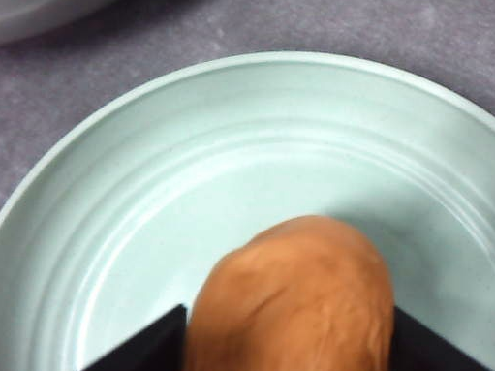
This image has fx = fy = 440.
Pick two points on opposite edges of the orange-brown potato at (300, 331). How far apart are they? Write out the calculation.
Real size ≈ 4.5 cm
Edges: (187, 331), (391, 331)
Apparent size = 391 − 187 = 204 px
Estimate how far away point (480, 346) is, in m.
0.136
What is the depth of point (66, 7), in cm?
14.7
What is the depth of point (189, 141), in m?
0.150
